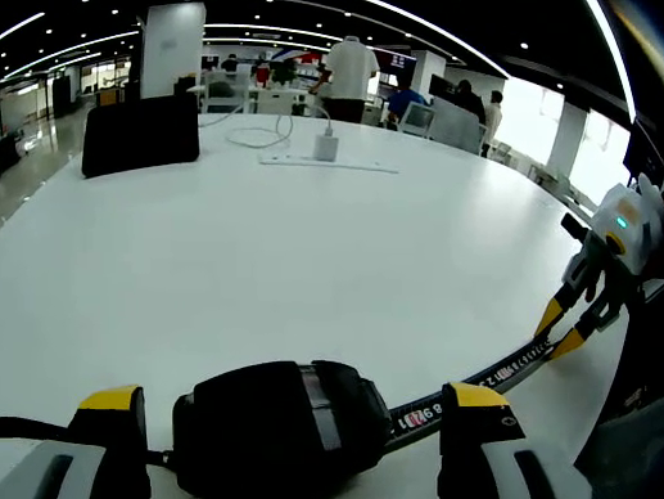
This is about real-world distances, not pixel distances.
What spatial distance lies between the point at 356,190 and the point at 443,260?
0.185m

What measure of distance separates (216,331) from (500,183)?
40.08 inches

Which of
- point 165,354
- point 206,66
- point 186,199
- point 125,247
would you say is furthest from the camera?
point 206,66

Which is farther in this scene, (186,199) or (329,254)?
(186,199)

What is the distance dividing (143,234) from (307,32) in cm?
705.8

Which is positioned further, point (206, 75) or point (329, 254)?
point (206, 75)

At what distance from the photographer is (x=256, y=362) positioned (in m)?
0.161

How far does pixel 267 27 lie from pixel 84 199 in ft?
22.579

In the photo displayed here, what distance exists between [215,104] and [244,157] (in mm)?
2566

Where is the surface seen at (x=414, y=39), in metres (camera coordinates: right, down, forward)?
(2.035, -4.807, 4.703)

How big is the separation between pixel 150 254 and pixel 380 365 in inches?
8.83

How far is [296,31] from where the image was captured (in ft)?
16.289

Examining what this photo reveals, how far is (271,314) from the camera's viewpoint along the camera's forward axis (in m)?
0.197

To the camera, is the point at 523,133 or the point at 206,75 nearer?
the point at 206,75

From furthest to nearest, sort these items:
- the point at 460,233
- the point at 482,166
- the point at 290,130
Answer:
the point at 482,166
the point at 290,130
the point at 460,233

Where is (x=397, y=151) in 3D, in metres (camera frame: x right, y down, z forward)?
(0.205, -0.301, 0.786)

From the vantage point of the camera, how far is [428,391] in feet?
0.545

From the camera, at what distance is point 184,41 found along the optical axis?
3656 mm

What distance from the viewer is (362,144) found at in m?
0.746

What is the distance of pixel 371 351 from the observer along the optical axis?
18.8cm

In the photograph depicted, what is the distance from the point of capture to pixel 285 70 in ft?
10.003

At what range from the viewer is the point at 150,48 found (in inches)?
132.35

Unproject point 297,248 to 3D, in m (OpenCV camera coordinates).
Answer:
(-0.035, -0.001, 0.271)
